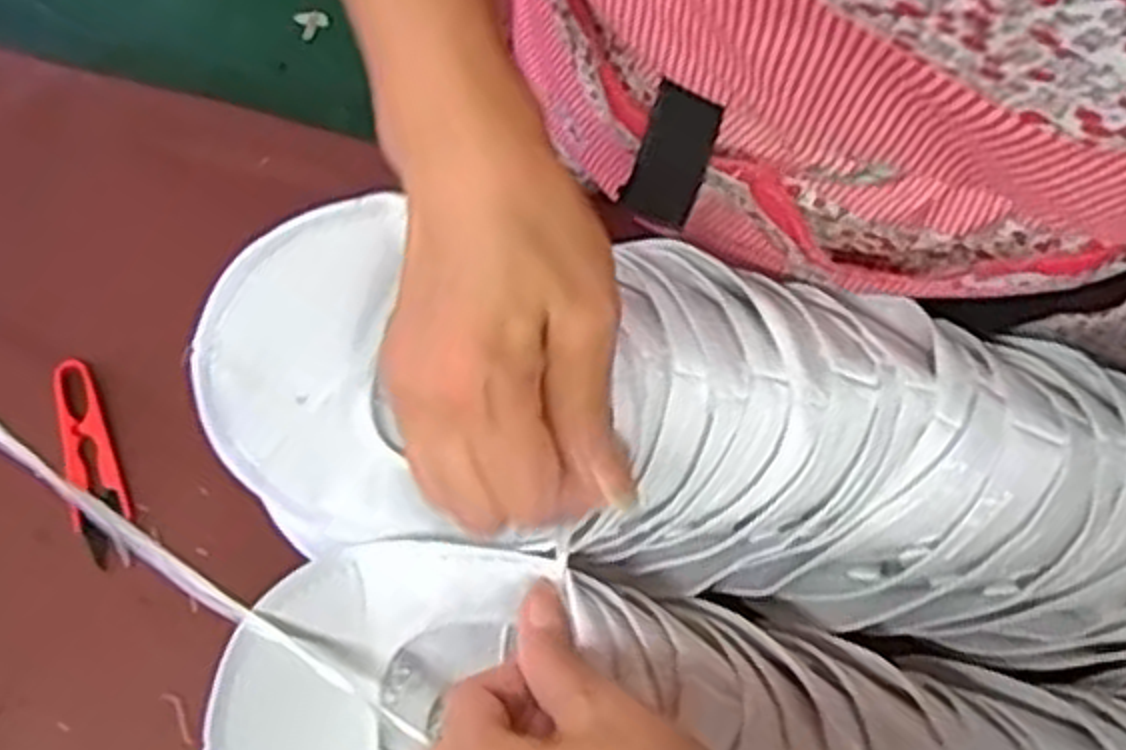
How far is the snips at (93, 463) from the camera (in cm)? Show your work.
Edge pixels: (54, 369), (108, 566)
True span ≈ 9.9 cm
Span in the image = √((108 - 54)² + (566 - 369)²) = 204 px
Focal length ≈ 1180 px
Distance from the camera = focal length · true span / span in the image = 1180 · 9.9 / 204 = 57.3 cm
